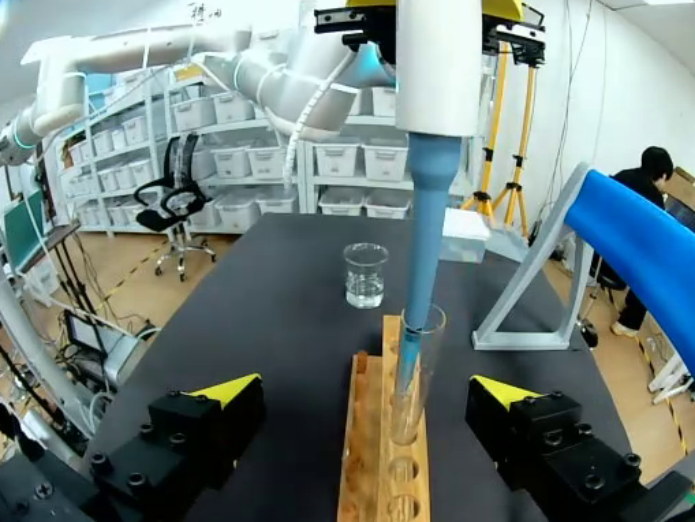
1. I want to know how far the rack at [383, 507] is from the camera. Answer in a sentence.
The z-distance from the camera to the rack at [383, 507] is 5.3 in.
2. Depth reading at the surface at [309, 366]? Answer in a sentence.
The camera is separated from the surface at [309, 366] by 13.5 in.
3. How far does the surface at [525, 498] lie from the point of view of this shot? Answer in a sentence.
In camera coordinates, the surface at [525, 498] has a depth of 6.7 in.
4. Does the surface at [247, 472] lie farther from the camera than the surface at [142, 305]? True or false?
False
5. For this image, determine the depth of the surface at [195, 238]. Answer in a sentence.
As far as I can tell, the surface at [195, 238] is 92.0 in from the camera.
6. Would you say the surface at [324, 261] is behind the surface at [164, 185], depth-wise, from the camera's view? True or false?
False
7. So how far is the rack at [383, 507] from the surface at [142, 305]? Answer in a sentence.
distance from the rack at [383, 507] to the surface at [142, 305] is roughly 79.8 in
